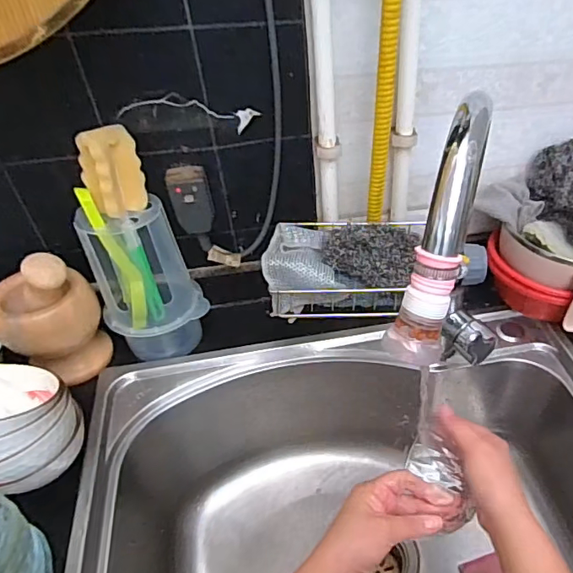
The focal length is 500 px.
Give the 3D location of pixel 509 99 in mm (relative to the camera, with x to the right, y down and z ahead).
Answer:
(272, -221, 591)

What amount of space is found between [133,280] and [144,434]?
0.555 feet

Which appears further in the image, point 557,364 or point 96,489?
point 557,364

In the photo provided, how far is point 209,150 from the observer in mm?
591

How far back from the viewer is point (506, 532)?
1.180 ft

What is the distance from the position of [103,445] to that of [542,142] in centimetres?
64.4

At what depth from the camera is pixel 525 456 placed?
2.055ft

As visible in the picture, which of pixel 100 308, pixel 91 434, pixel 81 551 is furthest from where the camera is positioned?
pixel 100 308

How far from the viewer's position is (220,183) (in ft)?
2.02

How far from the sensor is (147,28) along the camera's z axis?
0.53 meters

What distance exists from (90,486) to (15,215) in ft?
1.02

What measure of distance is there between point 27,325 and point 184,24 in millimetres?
338

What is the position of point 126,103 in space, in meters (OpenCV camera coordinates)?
(-0.155, -0.179, 0.561)

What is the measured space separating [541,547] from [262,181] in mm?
482

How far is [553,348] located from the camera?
579 mm

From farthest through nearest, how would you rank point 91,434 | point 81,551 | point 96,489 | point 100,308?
point 100,308 → point 91,434 → point 96,489 → point 81,551

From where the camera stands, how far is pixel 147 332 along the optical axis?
0.61 meters

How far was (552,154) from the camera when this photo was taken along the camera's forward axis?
0.61m

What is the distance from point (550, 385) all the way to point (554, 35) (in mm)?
406

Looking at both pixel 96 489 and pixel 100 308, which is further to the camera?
pixel 100 308

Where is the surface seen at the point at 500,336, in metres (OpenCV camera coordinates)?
(0.285, 0.069, 0.614)

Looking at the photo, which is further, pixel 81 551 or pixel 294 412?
pixel 294 412

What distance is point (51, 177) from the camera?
2.059 ft
